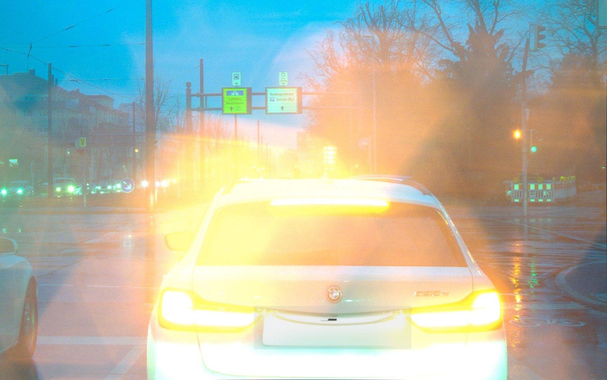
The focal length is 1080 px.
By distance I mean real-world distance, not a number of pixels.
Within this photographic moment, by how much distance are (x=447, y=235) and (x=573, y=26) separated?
12.4 metres

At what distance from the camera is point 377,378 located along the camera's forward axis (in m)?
4.85

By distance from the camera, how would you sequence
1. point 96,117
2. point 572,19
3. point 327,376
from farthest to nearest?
1. point 96,117
2. point 572,19
3. point 327,376

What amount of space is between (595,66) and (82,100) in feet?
116

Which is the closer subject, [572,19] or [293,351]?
[293,351]

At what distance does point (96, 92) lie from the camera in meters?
44.4

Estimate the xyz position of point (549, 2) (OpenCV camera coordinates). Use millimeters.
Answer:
(3787, -2779, 16534)

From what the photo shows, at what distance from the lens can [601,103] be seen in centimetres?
1648

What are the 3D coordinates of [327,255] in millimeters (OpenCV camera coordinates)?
(115, 311, 4897)

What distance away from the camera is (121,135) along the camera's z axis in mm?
48954

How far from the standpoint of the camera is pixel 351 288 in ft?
15.9

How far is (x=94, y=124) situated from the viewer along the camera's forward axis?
48.7m

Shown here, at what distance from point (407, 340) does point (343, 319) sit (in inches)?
12.2

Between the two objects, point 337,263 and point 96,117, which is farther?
point 96,117

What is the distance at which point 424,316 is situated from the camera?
4871mm

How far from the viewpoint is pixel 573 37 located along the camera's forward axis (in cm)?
1655

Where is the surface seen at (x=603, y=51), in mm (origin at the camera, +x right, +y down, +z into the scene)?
(4564, -2020, 16385)

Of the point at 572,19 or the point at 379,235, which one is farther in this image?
the point at 572,19

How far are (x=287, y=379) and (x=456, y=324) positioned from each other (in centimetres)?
80

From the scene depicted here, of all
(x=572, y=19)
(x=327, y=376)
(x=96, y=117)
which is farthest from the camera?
(x=96, y=117)

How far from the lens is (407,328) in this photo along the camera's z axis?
193 inches

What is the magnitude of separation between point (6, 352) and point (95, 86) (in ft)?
138

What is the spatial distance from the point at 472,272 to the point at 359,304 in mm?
531
